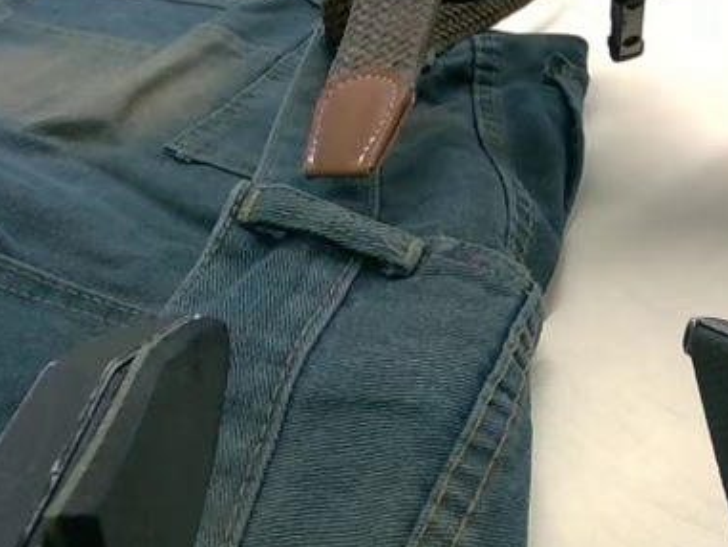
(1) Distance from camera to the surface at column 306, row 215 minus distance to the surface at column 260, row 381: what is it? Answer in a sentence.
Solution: The gap is 4.3 cm.
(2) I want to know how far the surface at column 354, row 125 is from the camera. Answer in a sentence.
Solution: It's about 25.1 cm away.
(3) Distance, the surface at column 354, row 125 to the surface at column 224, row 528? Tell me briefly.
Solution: 13.9 cm or so.
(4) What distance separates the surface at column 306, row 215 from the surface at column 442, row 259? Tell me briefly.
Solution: ~4.6 cm
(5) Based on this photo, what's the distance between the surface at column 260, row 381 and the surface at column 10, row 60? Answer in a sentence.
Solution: My estimate is 24.5 cm.
